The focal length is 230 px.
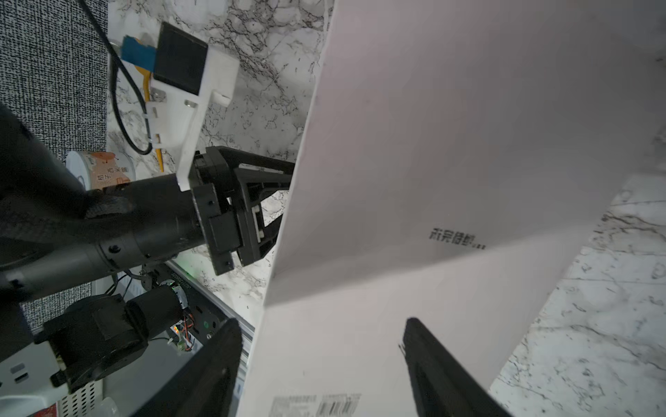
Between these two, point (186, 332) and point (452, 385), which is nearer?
point (452, 385)

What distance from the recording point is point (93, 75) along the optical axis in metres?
0.44

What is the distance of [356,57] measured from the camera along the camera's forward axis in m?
0.08

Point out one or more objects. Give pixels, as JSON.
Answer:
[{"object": "barcode", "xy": [324, 406]}]

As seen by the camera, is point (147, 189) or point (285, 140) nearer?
point (147, 189)

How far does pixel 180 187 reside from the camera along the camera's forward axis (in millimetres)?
161

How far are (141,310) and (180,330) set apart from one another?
86mm

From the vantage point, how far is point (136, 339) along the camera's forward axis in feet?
1.00

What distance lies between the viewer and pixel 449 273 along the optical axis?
0.12 metres

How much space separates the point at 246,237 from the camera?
0.545 feet

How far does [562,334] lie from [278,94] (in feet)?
1.05

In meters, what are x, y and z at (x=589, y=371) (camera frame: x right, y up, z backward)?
(0.196, -0.117, -0.172)

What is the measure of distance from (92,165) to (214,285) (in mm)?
260

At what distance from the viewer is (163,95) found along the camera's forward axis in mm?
149

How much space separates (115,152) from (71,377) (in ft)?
1.10

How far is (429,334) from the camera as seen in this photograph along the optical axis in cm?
8.1

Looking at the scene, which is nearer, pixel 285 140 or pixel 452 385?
pixel 452 385

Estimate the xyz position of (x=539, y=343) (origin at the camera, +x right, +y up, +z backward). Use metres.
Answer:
(0.170, -0.104, -0.184)
